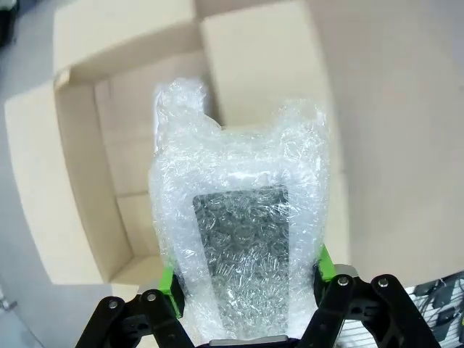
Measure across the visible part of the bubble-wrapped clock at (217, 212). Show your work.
Real span ≈ 7.9 cm
Endpoints: (153, 208), (325, 219)
Span in the image = √((325 − 153)² + (219 − 208)²) = 172 px
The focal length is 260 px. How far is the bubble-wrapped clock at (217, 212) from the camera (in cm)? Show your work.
Distance = focal length × real span / span in the image = 260 × 7.9 / 172 = 11.9 cm
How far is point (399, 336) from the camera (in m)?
0.066
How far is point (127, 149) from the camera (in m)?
0.429
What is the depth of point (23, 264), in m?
0.589
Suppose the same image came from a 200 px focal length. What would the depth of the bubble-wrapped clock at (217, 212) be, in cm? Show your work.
Distance = focal length × real span / span in the image = 200 × 7.9 / 172 = 9.2 cm
